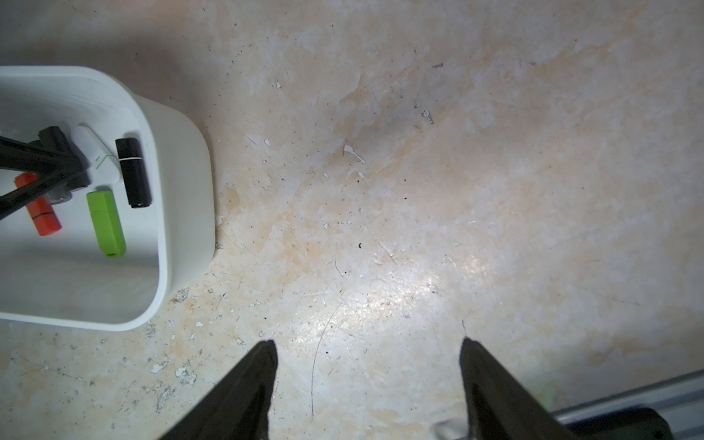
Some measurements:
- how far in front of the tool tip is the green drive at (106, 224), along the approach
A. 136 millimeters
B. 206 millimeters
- A
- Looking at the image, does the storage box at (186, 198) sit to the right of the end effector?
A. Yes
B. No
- B
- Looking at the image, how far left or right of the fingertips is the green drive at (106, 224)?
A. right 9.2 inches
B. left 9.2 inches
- B
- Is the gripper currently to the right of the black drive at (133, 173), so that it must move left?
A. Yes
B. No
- A
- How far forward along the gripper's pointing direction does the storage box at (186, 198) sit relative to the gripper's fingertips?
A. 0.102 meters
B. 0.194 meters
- A
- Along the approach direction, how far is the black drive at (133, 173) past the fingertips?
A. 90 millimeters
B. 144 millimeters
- B
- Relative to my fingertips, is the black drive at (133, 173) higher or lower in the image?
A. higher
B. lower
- A
